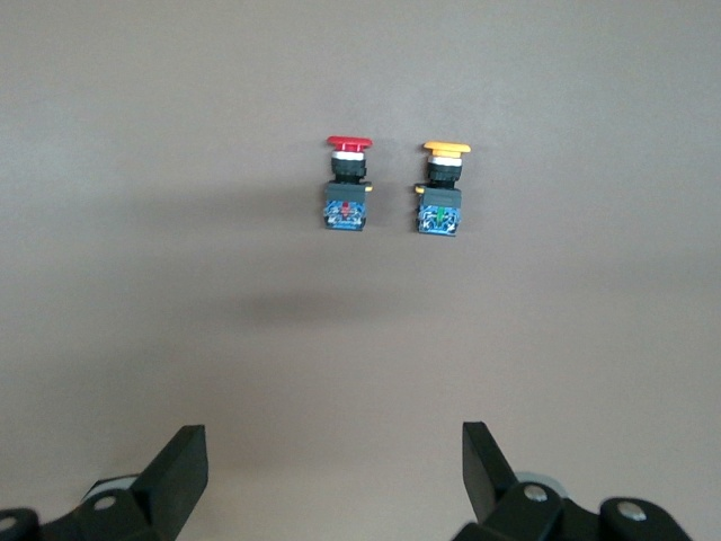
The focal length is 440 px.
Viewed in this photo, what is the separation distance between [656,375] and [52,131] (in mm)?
617

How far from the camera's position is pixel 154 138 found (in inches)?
14.97

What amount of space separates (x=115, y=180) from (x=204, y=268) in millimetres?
110

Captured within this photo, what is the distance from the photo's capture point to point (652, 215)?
398 millimetres

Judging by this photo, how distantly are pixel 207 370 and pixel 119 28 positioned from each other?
0.313m

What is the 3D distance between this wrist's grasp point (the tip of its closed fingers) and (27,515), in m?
0.093

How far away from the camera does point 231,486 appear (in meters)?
0.469

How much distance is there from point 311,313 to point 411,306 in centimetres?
9.7

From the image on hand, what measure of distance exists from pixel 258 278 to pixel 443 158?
200 millimetres

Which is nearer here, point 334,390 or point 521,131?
point 521,131

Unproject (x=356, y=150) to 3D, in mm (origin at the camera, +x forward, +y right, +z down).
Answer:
(359, -5, -100)

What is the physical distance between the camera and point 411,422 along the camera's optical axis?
1.478ft

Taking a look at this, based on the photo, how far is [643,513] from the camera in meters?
0.092

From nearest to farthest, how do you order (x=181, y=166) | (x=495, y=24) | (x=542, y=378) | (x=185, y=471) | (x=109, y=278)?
1. (x=185, y=471)
2. (x=495, y=24)
3. (x=181, y=166)
4. (x=109, y=278)
5. (x=542, y=378)

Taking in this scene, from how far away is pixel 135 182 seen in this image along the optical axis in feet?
1.278

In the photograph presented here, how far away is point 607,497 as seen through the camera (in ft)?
1.559

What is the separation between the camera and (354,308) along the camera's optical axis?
1.378 feet

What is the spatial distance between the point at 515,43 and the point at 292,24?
18.7cm

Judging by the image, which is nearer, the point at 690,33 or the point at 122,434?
the point at 690,33

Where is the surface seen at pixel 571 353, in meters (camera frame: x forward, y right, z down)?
(0.432, 0.208, 0.081)

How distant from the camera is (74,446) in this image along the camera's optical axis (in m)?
0.456

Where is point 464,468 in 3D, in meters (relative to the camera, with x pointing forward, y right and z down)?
(0.147, 0.035, 0.067)

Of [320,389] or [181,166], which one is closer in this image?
[181,166]

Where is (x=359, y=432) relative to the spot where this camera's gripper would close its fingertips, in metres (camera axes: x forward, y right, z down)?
(0.289, 0.008, 0.107)

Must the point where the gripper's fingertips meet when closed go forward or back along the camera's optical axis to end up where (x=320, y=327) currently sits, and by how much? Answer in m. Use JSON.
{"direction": "forward", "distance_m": 0.261}

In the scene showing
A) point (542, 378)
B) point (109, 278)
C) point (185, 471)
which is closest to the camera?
point (185, 471)

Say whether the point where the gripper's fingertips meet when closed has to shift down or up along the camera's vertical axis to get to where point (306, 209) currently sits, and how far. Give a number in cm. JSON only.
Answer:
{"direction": "up", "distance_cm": 11.7}
